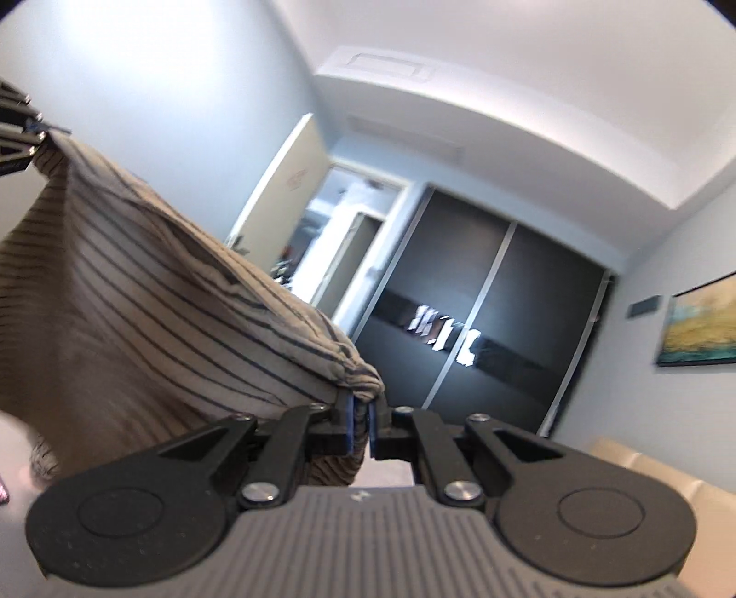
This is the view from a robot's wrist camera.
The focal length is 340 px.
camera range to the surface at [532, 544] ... 1.6 inches
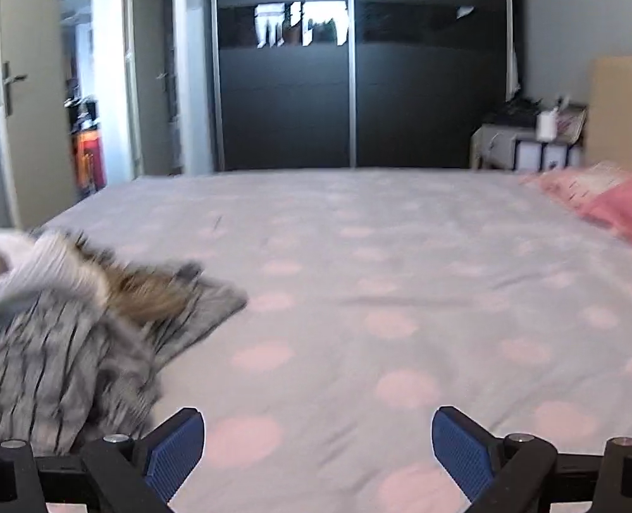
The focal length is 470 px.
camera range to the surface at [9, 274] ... 16.9 inches
